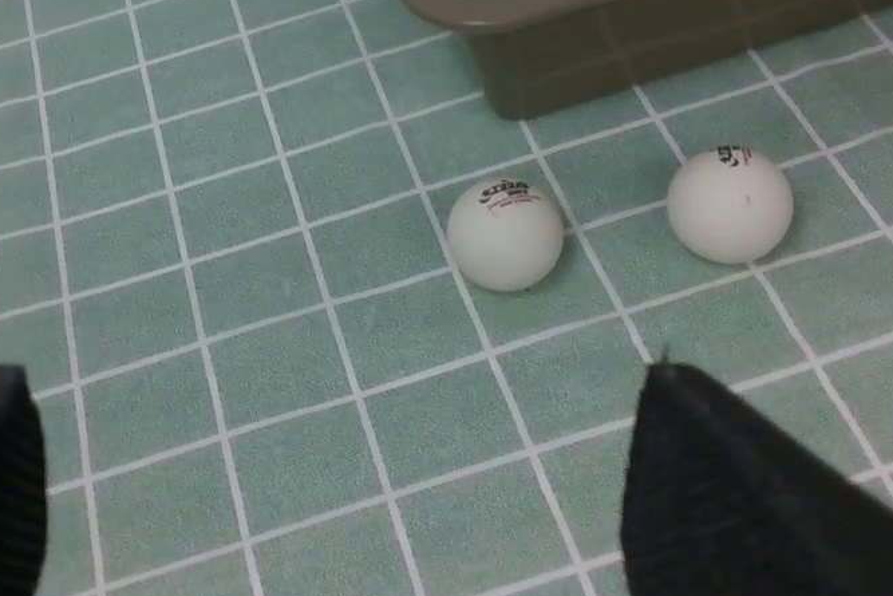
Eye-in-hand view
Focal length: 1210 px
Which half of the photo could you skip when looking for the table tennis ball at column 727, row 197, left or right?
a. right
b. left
b.
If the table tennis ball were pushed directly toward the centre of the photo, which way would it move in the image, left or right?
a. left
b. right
a.
